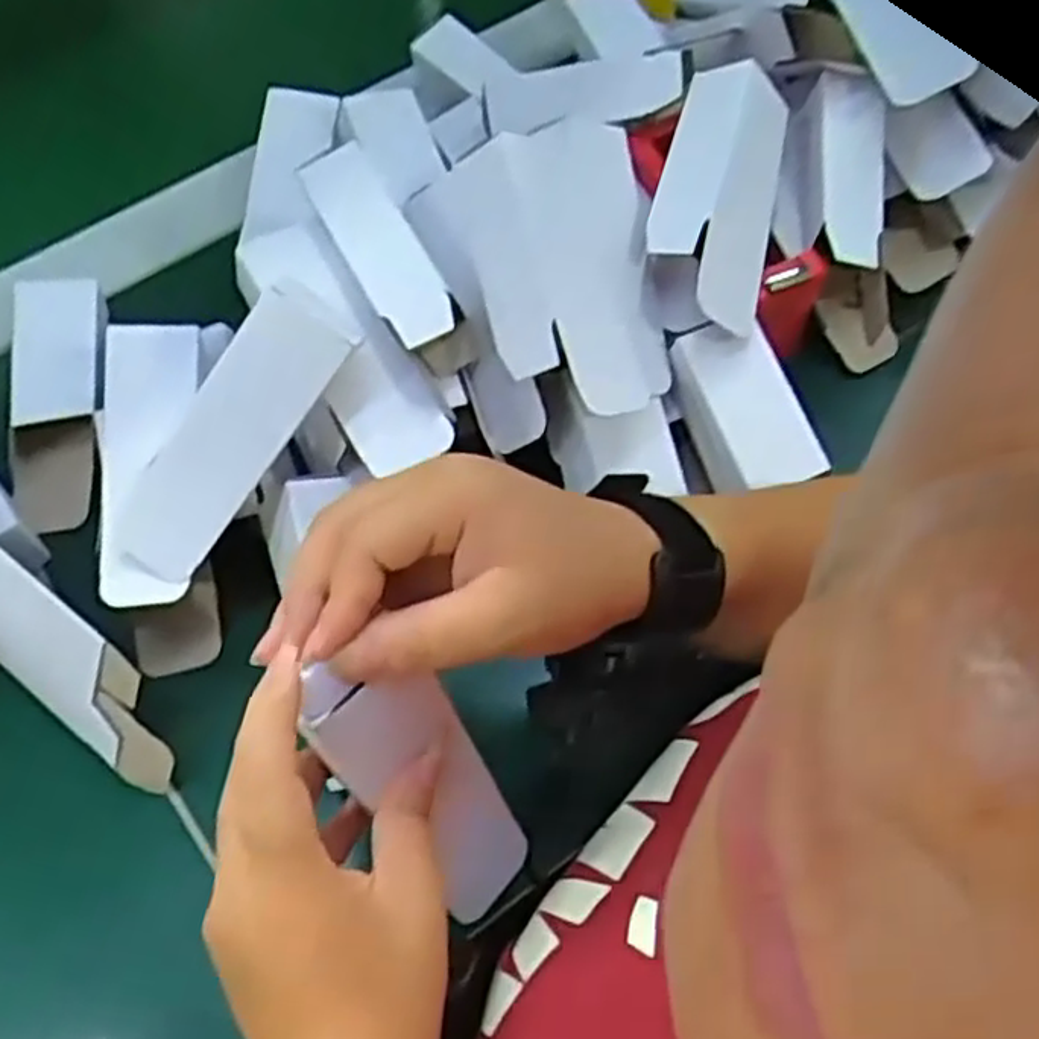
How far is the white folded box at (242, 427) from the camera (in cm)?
44.3
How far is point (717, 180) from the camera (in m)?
0.463
